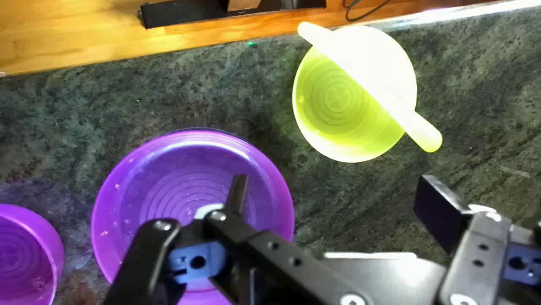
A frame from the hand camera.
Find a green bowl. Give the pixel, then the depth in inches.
346,114, 13 inches

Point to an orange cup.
This image doesn't seem to have an orange cup in it.

